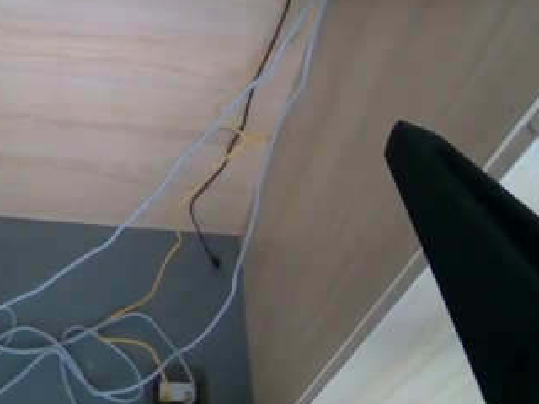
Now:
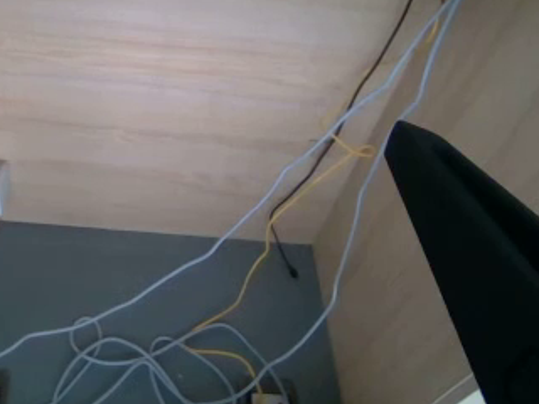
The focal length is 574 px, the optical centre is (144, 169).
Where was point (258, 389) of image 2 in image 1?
[163, 377]
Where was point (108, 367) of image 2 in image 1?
[18, 355]
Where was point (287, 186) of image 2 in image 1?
[203, 175]
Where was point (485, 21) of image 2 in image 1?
[352, 4]
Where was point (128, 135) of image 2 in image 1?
[38, 124]
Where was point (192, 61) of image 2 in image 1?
[89, 48]
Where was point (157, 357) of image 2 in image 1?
[68, 346]
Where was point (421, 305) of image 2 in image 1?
[304, 290]
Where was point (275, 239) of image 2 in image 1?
[196, 229]
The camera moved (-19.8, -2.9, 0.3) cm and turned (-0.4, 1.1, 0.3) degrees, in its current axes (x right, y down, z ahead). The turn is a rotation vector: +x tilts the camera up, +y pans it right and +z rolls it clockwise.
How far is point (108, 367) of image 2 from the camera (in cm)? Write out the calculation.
In image 1: (18, 355)
Lens distortion: small
Without the rotation = (18, 355) rotated by (0.4, -1.1, -0.3) degrees = (8, 352)
Disparity in x = 8 - 108 = -100 px
Pixels from centre = 8 - 144 = -136 px
Depth = (focal length * move right - pixels from centre * move ahead) / disparity = (574 * (-19.8) - (-136) * 0.3) / (-100) = (-11365.2 - (-40.8)) / (-100) = -11324.4 / (-100) = 113.2 cm
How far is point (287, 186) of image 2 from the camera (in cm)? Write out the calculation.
In image 1: (203, 175)
Lens distortion: small
Without the rotation = (203, 175) rotated by (0.4, -1.1, -0.3) degrees = (192, 171)
Disparity in x = 192 - 287 = -95 px
Pixels from centre = 192 - 144 = 48 px
Depth = (focal length * move right - pixels from centre * move ahead) / disparity = (574 * (-19.8) - 48 * 0.3) / (-95) = (-11365.2 - 14.4) / (-95) = -11379.6 / (-95) = 119.8 cm
